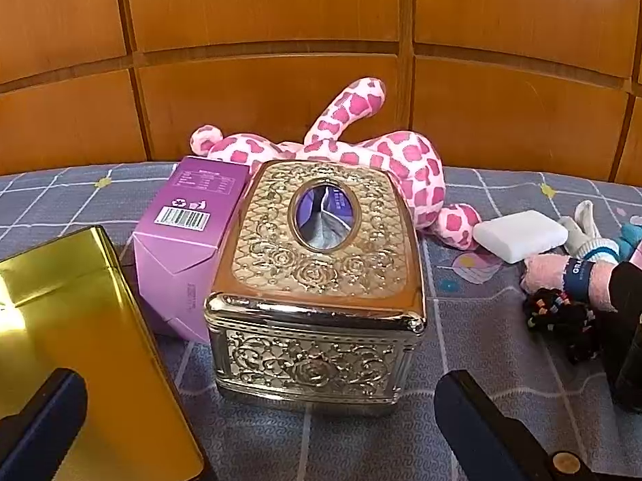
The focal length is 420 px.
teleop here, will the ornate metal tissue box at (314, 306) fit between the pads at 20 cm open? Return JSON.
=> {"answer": true}
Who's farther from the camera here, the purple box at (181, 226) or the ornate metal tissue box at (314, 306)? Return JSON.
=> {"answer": "purple box"}
